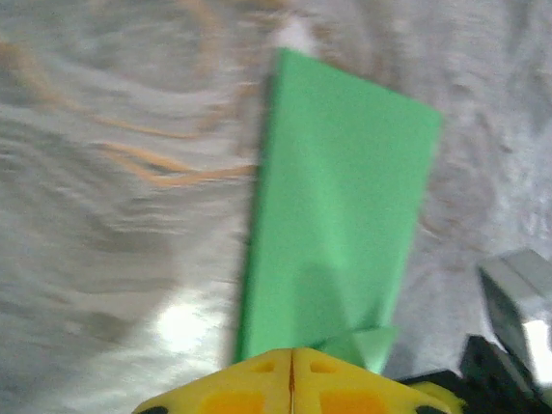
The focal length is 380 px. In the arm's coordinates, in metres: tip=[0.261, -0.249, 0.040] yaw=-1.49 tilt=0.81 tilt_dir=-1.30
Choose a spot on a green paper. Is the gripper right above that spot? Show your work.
Green paper: at (350, 145)
Spot straight below the gripper: (221, 324)
Offset right in the picture ≈ 0.055 m
Offset up in the picture ≈ 0.049 m
Picture right, in the arm's axes = (cos(yaw), sin(yaw)) = (cos(-1.49), sin(-1.49)) = (0.081, -0.997)
Picture up, in the arm's axes = (-sin(yaw), cos(yaw)) = (0.997, 0.081)
Move = offset right × picture right + offset up × picture up = 0.055 × (0.081, -0.997) + 0.049 × (0.997, 0.081) = (0.053, -0.051) m
Goal = tip + move = (0.261, -0.249) + (0.053, -0.051) = (0.314, -0.300) m
Length of the move = √(0.053² + (-0.051)²) = 0.074 m
Lined up (within 0.02 m)? 0.074 ≥ 0.02, so no
